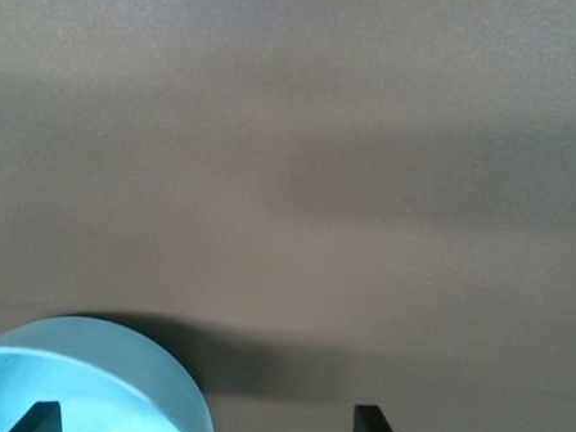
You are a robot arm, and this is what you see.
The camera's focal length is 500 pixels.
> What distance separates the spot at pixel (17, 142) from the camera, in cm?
16 centimetres
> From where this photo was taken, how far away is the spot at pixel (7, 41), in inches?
6 inches
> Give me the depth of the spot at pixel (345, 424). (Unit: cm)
19 centimetres
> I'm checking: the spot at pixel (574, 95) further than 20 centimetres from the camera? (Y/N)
N
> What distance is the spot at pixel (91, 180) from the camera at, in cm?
17 centimetres
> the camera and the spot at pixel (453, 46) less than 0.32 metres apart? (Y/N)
Y
